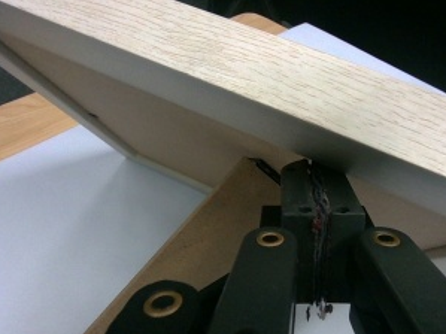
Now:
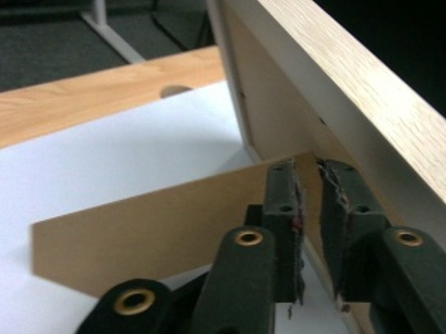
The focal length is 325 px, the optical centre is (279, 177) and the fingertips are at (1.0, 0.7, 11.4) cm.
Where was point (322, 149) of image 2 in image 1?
[255, 151]
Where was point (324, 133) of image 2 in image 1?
[247, 138]
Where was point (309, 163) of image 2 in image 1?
[249, 166]
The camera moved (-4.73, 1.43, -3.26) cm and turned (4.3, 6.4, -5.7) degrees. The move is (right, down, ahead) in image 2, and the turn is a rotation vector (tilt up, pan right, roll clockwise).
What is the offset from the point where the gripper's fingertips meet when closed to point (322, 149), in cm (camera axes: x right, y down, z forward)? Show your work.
Match in image 1: (255, 151)
Lens distortion: small
Without the rotation = (255, 151) rotated by (-4.3, -6.4, 5.7) degrees = (220, 171)
Disparity in x = 220 - 322 = -102 px
Pixels from centre = 220 - 279 = -59 px
Depth = (focal length × move right - pixels from centre × move ahead) / disparity = (325 × (-4.73) - (-59) × (-3.26)) / (-102) = (-1537.25 - 192.34) / (-102) = -1729.59 / (-102) = 17.0 cm
Right of the camera = (x - centre x) × depth / focal length = (322 - 279) × 17.0 / 325 = 2.2 cm
Down from the camera = (y - centre y) × depth / focal length = (149 - 177) × 17.0 / 325 = -1.5 cm
From the fingertips = (right, down, depth) - fingertips = (2.2, -1.5, 17.0) - (1.0, 0.7, 11.4) = (1.2, -2.2, 5.6) cm
Between the fingers? no
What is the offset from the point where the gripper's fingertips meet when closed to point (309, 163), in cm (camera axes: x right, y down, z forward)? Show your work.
Match in image 1: (249, 166)
Lens distortion: small
Without the rotation = (249, 166) rotated by (-4.3, -6.4, 5.7) degrees = (212, 186)
Disparity in x = 212 - 309 = -97 px
Pixels from centre = 212 - 279 = -67 px
Depth = (focal length × move right - pixels from centre × move ahead) / disparity = (325 × (-4.73) - (-67) × (-3.26)) / (-97) = (-1537.25 - 218.42) / (-97) = -1755.67 / (-97) = 18.1 cm
Right of the camera = (x - centre x) × depth / focal length = (309 - 279) × 18.1 / 325 = 1.7 cm
Down from the camera = (y - centre y) × depth / focal length = (163 - 177) × 18.1 / 325 = -0.8 cm
From the fingertips = (right, down, depth) - fingertips = (1.7, -0.8, 18.1) - (1.0, 0.7, 11.4) = (0.7, -1.5, 6.7) cm
Between the fingers? no
